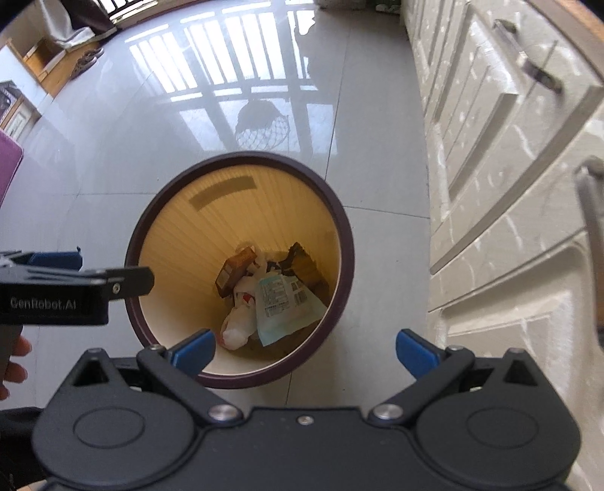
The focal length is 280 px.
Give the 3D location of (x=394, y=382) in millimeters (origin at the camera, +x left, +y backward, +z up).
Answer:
(-147, -438, -207)

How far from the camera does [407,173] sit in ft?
1.836

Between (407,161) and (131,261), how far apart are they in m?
0.561

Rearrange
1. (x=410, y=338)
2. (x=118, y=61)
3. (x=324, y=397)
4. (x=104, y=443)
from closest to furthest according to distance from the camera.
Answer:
(x=104, y=443) < (x=410, y=338) < (x=324, y=397) < (x=118, y=61)

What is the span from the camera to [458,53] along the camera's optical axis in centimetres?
27.7

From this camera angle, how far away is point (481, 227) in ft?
0.800

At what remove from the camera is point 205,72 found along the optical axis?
0.765m

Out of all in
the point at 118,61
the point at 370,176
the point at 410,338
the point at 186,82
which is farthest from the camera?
the point at 118,61

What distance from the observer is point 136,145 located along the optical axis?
2.256ft

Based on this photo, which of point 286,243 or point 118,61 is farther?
point 118,61

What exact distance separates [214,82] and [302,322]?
2.637 ft

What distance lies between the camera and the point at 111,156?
0.692m

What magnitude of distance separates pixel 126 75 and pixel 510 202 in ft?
4.832

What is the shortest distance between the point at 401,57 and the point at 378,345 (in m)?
0.855

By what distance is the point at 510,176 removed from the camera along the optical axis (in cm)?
18.5

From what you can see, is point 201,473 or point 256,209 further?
point 256,209

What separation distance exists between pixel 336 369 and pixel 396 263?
0.221 meters

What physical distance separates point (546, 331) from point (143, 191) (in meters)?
0.799

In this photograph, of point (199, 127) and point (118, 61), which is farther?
point (118, 61)

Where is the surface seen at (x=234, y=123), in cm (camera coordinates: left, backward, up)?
(19.6, -65.8, 36.5)

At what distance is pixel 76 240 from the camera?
0.610 m

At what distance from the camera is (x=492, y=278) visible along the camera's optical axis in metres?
0.212

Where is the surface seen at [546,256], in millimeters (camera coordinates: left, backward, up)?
(-154, -134, 4)
